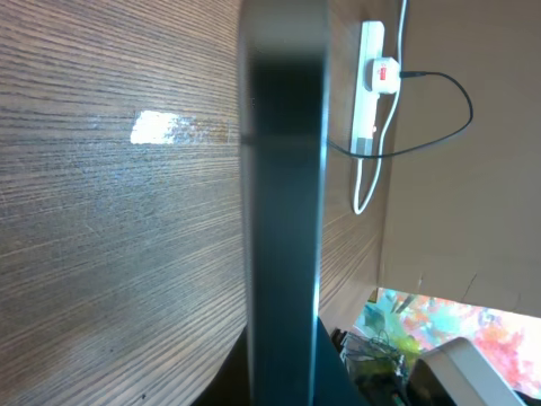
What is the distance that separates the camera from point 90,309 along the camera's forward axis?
186mm

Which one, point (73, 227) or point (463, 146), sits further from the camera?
point (463, 146)

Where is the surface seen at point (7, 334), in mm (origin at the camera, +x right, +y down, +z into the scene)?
(-108, 54, 153)

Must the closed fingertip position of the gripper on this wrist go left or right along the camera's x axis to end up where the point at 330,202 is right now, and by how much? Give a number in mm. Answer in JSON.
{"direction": "right", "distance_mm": 82}

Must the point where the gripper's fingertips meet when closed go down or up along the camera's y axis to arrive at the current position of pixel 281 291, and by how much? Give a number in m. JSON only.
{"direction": "up", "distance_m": 0.021}

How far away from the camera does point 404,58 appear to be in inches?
33.67

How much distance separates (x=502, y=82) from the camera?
2.533 ft

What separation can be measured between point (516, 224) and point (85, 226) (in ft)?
2.98

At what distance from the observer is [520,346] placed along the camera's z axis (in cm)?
208.6

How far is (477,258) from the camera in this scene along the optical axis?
2.828ft

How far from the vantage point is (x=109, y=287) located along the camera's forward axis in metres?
0.20

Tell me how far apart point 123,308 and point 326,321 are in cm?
43.0

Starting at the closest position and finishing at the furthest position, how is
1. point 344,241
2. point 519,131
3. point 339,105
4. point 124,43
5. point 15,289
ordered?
point 15,289 → point 124,43 → point 339,105 → point 344,241 → point 519,131

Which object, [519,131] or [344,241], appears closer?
[344,241]

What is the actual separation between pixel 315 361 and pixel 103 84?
0.16 meters

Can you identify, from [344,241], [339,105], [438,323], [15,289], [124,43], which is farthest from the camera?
[438,323]

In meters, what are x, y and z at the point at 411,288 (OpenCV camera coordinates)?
(0.376, 0.226, 0.951)

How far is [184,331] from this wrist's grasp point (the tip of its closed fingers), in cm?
18.1

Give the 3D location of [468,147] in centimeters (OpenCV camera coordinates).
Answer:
(46.0, -13.0, 82.6)

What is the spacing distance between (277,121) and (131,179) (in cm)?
16.8

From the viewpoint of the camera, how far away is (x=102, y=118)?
0.582ft

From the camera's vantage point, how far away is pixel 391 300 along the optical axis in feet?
8.02

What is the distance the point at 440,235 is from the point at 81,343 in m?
0.88

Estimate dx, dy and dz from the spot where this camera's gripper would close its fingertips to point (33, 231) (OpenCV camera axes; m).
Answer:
(-0.102, -0.022, 0.061)

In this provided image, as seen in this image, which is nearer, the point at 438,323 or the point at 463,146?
the point at 463,146

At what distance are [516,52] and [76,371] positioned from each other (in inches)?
36.78

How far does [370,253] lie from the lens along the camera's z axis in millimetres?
832
